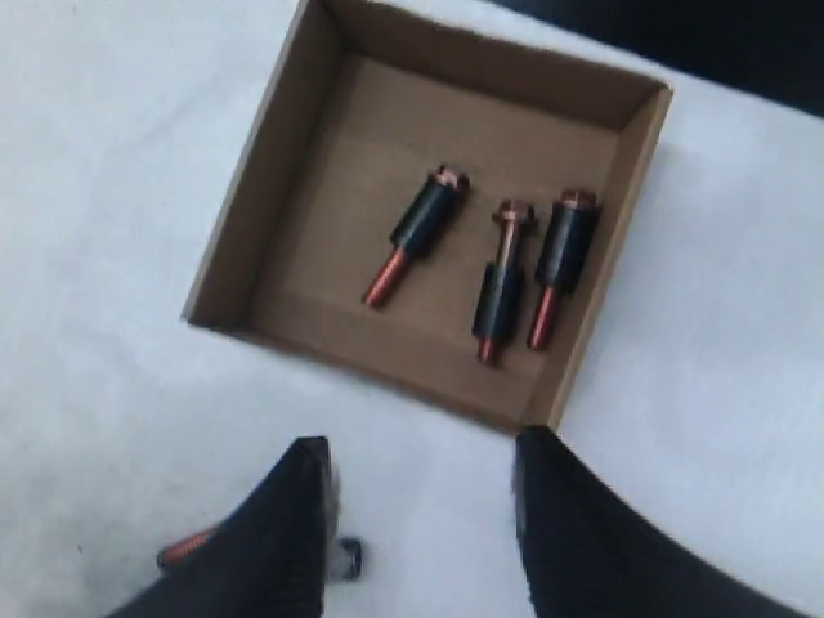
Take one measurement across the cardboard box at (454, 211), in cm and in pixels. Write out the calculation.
Physical size ~ 14.6 cm
Opposite edges: (247, 141), (613, 265)
Size in pixels = sqrt((613 - 247)**2 + (265 - 141)**2) = 386 px
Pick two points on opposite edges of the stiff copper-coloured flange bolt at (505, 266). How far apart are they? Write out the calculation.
Physical size ~ 7.4 cm
Opposite edges: (487, 365), (518, 200)
Size in pixels = sqrt((518 - 487)**2 + (365 - 200)**2) = 168 px
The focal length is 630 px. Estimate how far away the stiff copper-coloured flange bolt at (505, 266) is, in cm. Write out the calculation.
Depth = focal length * physical size / size in pixels = 630 * 7.4 / 168 = 27.8 cm
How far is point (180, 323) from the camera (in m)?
0.29
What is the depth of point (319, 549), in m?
0.11
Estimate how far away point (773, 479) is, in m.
0.27
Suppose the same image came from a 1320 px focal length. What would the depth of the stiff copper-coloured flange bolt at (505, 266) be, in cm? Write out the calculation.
Depth = focal length * physical size / size in pixels = 1320 * 7.4 / 168 = 58.1 cm
